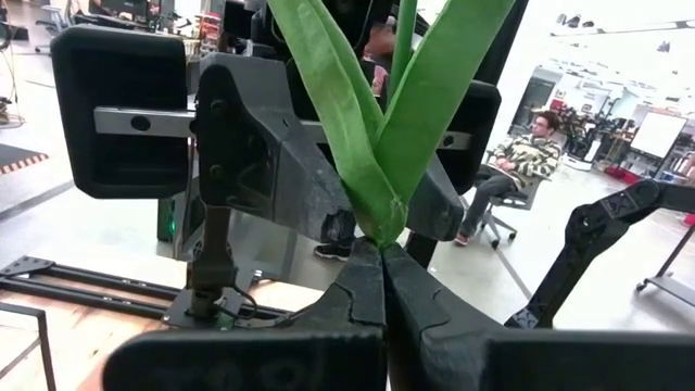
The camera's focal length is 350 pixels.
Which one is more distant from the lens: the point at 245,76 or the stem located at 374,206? the point at 245,76
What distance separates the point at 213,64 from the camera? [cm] about 12.3 centimetres
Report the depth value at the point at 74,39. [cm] about 11.3 centimetres
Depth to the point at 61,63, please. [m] about 0.114 metres
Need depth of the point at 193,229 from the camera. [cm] about 197.5 centimetres
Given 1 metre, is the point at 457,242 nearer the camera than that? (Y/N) N
